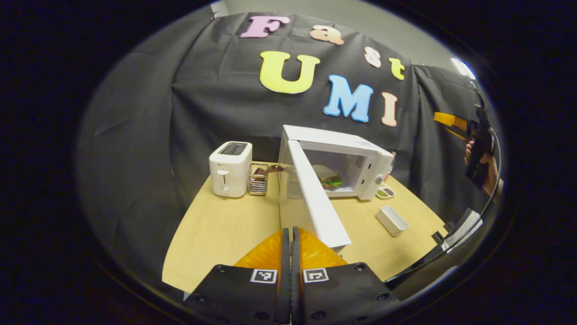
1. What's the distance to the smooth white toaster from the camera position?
The smooth white toaster sits about 17.9 inches away.
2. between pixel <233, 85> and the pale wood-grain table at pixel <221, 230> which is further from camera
Pixel <233, 85> is further.
